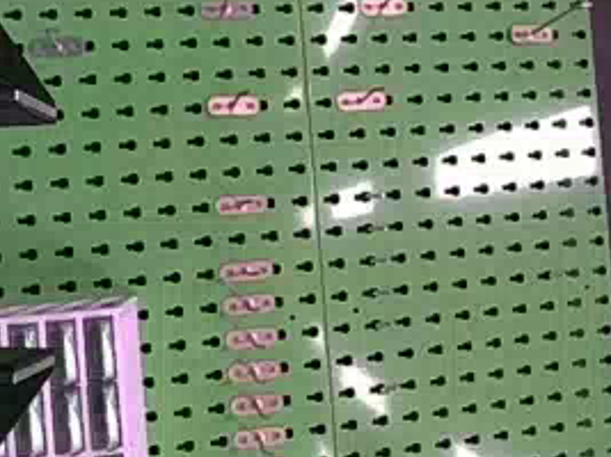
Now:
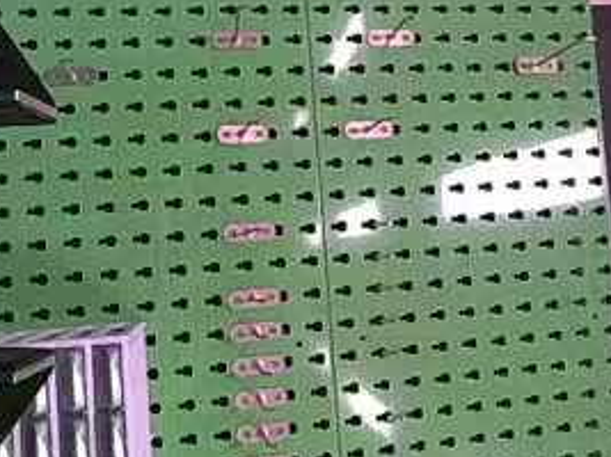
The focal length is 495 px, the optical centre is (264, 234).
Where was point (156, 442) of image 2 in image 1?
[151, 415]
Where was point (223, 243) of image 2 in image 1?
[214, 216]
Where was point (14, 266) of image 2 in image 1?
[3, 241]
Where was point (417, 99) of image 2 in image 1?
[410, 69]
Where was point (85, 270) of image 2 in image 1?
[76, 245]
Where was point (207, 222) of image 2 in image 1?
[198, 196]
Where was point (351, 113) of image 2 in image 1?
[343, 84]
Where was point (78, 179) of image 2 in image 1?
[67, 152]
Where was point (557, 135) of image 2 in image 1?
[551, 106]
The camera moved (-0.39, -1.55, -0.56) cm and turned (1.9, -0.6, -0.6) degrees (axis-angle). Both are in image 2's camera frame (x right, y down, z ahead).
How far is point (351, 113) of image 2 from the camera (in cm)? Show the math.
Match in image 1: (343, 84)
Lens distortion: small
Without the rotation = (343, 84) rotated by (-1.9, 0.6, 0.6) degrees = (349, 102)
Shift in y = 102 - 113 = -11 px
Pixels from centre = 102 - 234 = -132 px
Depth = (focal length × move down - pixels from centre × move ahead) / shift = (495 × (-1.55) - (-132) × (-0.56)) / (-11) = (-767.25 - 73.92) / (-11) = -841.17 / (-11) = 76.5 cm
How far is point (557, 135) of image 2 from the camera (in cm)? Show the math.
Match in image 1: (551, 106)
Lens distortion: small
Without the rotation = (551, 106) rotated by (-1.9, 0.6, 0.6) degrees = (557, 126)
Shift in y = 126 - 135 = -9 px, too small to triangulate
Depth ≈ 81.8 cm
